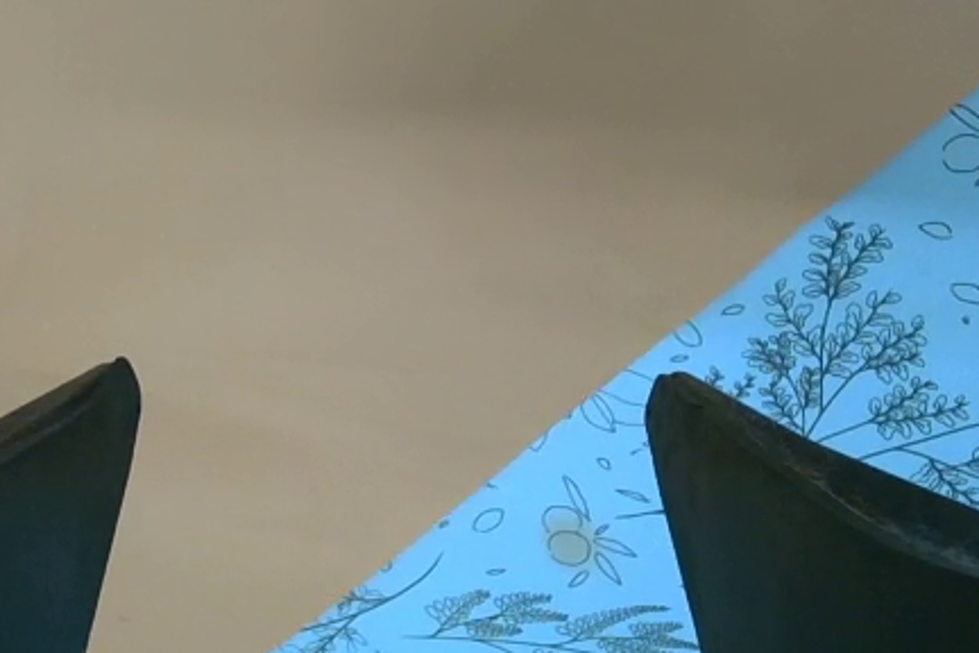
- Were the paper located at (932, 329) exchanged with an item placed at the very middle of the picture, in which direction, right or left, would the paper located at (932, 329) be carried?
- Left
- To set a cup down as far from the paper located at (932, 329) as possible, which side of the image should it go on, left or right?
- Left
